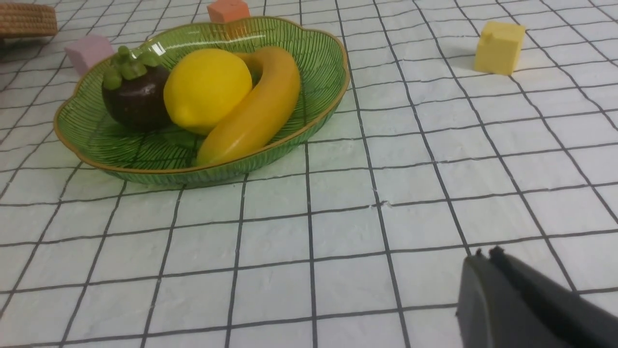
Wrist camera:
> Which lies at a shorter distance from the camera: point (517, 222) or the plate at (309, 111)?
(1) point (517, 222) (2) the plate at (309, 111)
1
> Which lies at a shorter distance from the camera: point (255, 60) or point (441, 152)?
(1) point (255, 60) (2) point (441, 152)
2
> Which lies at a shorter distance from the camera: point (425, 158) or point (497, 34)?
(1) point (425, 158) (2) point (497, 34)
1
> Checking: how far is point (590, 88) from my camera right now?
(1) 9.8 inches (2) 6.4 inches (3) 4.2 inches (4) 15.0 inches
4
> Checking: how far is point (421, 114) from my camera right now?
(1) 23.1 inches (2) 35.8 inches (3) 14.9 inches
3
